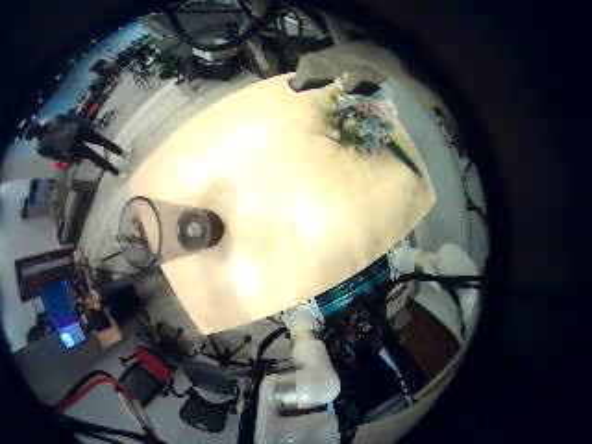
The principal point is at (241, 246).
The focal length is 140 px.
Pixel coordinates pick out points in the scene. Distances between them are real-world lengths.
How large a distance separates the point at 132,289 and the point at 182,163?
2.019 metres

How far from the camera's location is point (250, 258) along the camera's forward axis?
415 millimetres

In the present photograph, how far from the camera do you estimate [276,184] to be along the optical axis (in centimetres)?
36.9

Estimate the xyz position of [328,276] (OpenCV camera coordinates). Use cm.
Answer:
(26.3, 9.2, 37.1)

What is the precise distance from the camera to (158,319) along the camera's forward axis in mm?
1559

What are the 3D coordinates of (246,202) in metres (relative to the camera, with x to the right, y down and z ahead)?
(0.016, -0.128, 0.394)

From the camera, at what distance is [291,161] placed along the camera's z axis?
349mm

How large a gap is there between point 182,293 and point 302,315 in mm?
439

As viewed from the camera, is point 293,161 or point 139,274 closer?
point 293,161

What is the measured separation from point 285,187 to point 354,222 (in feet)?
0.755

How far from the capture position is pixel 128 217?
0.671 ft

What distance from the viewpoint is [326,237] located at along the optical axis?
1.176 ft

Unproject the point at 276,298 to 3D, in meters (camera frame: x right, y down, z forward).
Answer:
(0.111, 0.168, 0.415)

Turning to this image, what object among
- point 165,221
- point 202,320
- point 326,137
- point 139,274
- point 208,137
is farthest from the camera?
point 139,274

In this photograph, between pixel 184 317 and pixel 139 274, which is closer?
pixel 139 274

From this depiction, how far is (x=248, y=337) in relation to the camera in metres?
1.277

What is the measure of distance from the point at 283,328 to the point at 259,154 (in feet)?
2.169

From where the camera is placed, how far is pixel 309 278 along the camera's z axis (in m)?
0.384

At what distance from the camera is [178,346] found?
61.27 inches

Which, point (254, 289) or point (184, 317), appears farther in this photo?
point (184, 317)

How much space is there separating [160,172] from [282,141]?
1.461 feet

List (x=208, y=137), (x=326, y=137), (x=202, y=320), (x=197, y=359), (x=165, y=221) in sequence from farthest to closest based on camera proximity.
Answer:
(x=197, y=359)
(x=202, y=320)
(x=208, y=137)
(x=326, y=137)
(x=165, y=221)

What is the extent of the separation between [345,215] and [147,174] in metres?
0.724
